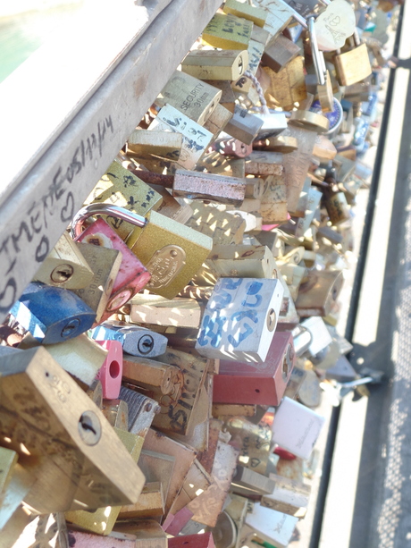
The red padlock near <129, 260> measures 0.04 m across.
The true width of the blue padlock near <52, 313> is 0.03 m.
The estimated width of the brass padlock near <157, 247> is 0.04 m.
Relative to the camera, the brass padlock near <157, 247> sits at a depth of 0.44 m.
